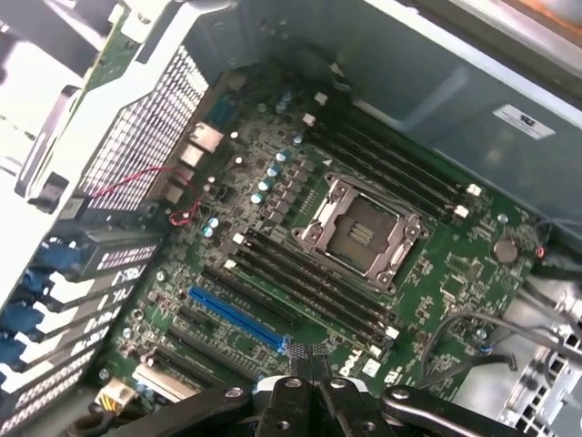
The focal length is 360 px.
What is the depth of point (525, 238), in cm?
31.1
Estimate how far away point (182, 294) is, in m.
0.313
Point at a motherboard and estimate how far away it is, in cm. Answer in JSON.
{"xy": [338, 236], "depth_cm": 31.0}
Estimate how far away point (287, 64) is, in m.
0.303
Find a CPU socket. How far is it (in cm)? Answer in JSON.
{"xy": [365, 231], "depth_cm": 31.1}
